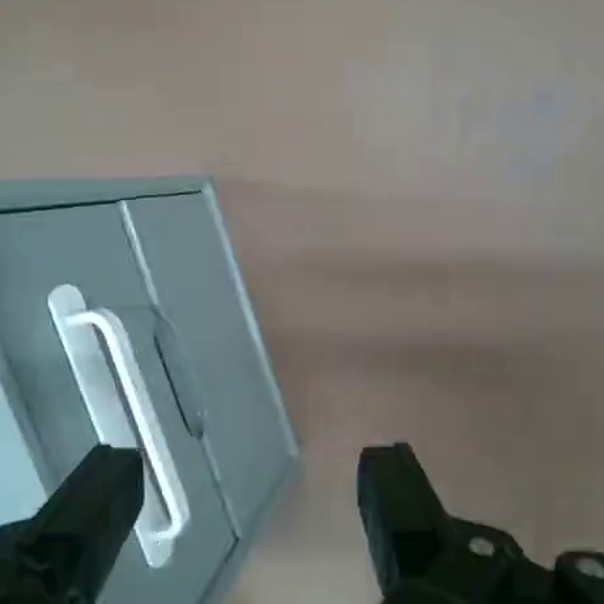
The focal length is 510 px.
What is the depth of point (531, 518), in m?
0.528
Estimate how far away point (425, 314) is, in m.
0.517
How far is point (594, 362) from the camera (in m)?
0.477
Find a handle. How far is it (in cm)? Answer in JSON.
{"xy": [77, 322], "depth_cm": 32.6}
